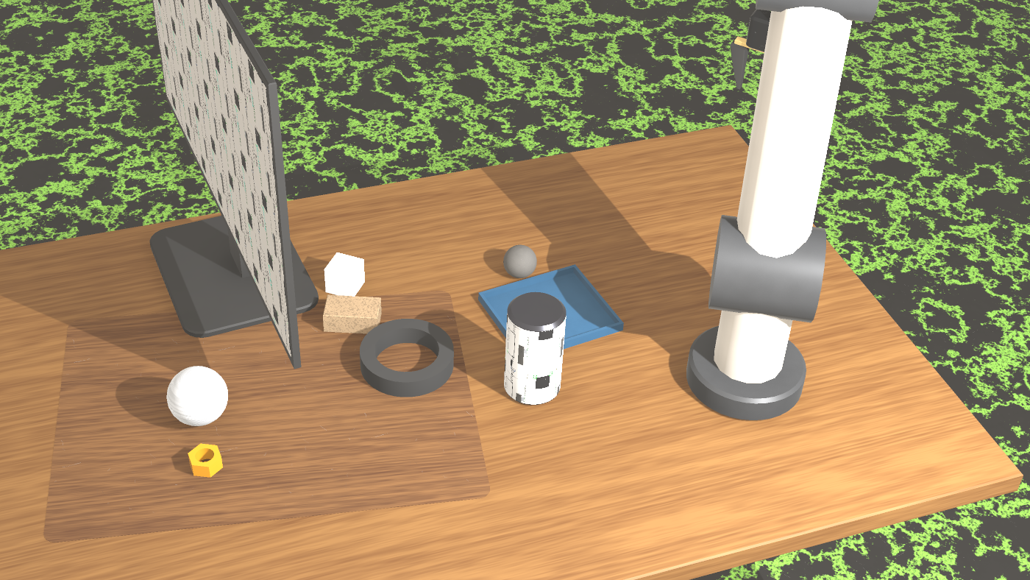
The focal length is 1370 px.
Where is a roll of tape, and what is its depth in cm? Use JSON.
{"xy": [407, 379], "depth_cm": 157.3}
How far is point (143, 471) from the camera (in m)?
1.483
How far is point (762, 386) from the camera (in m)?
1.570
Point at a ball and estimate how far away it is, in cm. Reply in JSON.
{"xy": [519, 261], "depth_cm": 172.8}
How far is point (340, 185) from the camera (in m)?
3.240
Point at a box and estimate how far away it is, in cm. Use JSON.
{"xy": [351, 313], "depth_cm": 165.1}
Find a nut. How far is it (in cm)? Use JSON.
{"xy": [202, 455], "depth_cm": 149.4}
